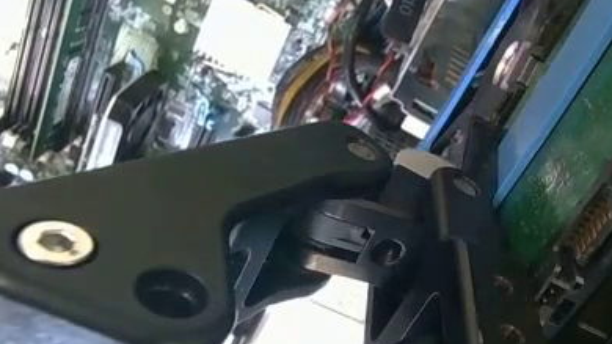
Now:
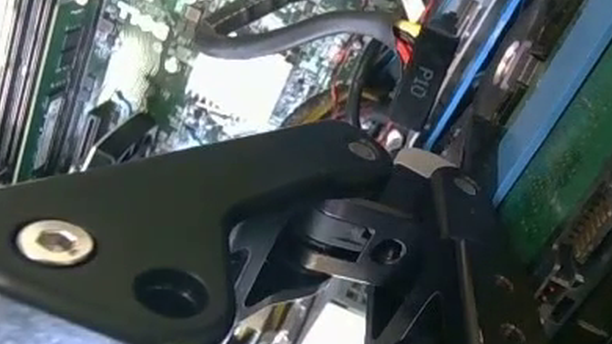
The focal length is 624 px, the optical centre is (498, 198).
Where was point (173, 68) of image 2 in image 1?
[181, 29]
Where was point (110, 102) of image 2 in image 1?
[123, 62]
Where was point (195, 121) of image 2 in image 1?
[201, 79]
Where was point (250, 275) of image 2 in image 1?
on the gripper
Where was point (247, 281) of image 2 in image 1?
on the gripper
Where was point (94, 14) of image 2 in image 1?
out of view
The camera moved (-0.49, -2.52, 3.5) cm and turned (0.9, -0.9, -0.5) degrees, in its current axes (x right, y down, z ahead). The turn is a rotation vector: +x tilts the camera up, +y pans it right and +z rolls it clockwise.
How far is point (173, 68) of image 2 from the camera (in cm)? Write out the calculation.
Match in image 1: (181, 29)
Lens distortion: small
With the camera's turn undone = (181, 29) rotated by (-0.9, 0.9, 0.5) degrees = (196, 38)
Disparity in y = 38 - 68 = -30 px
Pixels from centre = 38 - 198 = -160 px
Depth = (focal length * move down - pixels from centre * move ahead) / disparity = (624 * (-2.52) - (-160) * 3.5) / (-30) = (-1572.48 - (-560)) / (-30) = -1012.48 / (-30) = 33.7 cm
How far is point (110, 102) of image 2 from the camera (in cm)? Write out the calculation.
Match in image 1: (123, 62)
Lens distortion: small
With the camera's turn undone = (123, 62) rotated by (-0.9, 0.9, 0.5) degrees = (139, 70)
Disparity in y = 70 - 102 = -32 px
Pixels from centre = 70 - 198 = -128 px
Depth = (focal length * move down - pixels from centre * move ahead) / disparity = (624 * (-2.52) - (-128) * 3.5) / (-32) = (-1572.48 - (-448)) / (-32) = -1124.48 / (-32) = 35.1 cm
